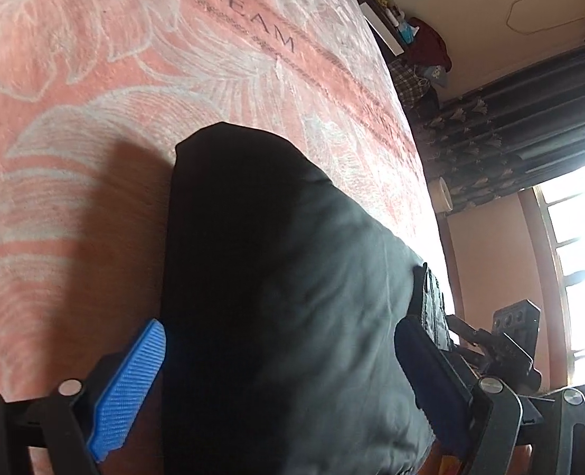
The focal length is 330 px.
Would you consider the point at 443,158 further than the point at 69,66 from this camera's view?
Yes

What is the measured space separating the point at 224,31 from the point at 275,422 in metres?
0.349

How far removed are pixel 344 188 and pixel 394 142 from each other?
32.4cm

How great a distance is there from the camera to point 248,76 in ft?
0.982

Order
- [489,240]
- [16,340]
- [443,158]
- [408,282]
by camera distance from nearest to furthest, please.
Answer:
[16,340] → [408,282] → [489,240] → [443,158]

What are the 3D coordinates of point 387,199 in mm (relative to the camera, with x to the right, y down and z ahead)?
(149, -59, 491)

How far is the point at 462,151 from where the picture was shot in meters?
2.233

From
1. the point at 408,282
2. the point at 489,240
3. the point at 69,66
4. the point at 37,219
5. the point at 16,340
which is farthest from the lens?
the point at 489,240

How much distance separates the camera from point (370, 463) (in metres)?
0.160

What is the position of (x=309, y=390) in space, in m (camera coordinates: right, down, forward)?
(0.009, 0.075, 0.146)

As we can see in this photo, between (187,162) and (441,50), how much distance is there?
2.247 m

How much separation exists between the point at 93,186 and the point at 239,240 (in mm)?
92

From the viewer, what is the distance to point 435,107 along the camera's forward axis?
7.733 ft

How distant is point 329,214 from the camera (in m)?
0.190

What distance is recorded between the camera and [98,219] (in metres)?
0.157

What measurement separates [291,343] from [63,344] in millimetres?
115

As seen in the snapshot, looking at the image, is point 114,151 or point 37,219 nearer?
point 37,219

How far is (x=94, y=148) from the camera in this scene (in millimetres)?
163

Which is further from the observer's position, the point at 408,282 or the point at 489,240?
the point at 489,240

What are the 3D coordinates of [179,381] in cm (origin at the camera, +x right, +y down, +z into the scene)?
(-5.5, 7.1, 14.1)

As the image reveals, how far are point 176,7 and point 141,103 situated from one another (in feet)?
0.459

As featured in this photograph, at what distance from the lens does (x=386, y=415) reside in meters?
0.183

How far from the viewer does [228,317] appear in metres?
0.146
